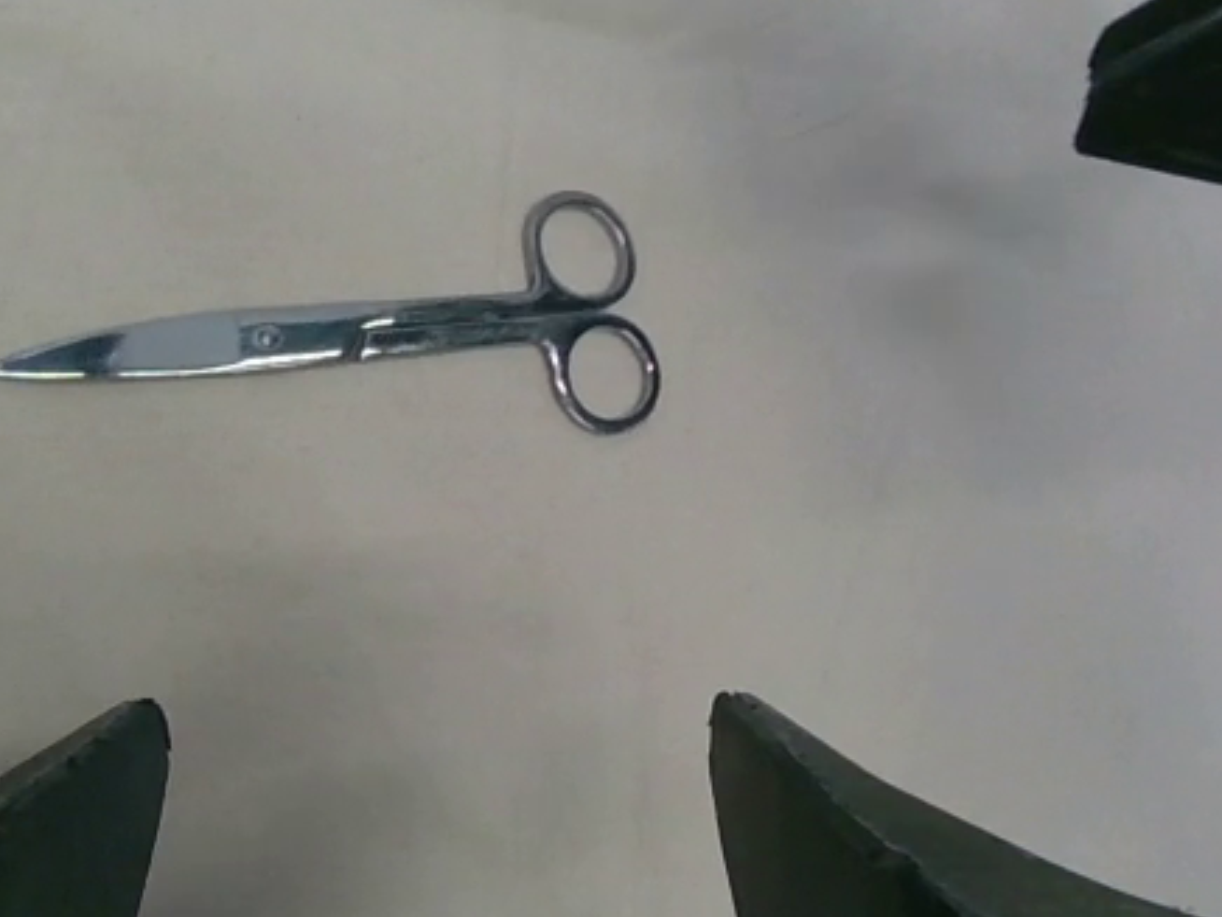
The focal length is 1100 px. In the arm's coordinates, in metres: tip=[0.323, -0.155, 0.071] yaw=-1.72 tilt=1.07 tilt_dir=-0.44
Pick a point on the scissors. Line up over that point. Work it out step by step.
Scissors: at (547, 315)
Spot straight below the gripper: (307, 711)
Gap right in the picture ≈ 0.049 m
Gap up in the picture ≈ 0.082 m
Picture right, in the arm's axes = (cos(yaw), sin(yaw)) = (cos(-1.72), sin(-1.72)) = (-0.149, -0.989)
Picture up, in the arm's axes = (-sin(yaw), cos(yaw)) = (0.989, -0.149)
Move = gap right × picture right + gap up × picture up = 0.049 × (-0.149, -0.989) + 0.082 × (0.989, -0.149) = (0.074, -0.061) m
New position = tip + move = (0.323, -0.155) + (0.074, -0.061) = (0.397, -0.216) m
Distance to move = √(0.074² + (-0.061)²) = 0.096 m
Lined up before moving (within 0.02 m)? 0.096 ≥ 0.02, so no
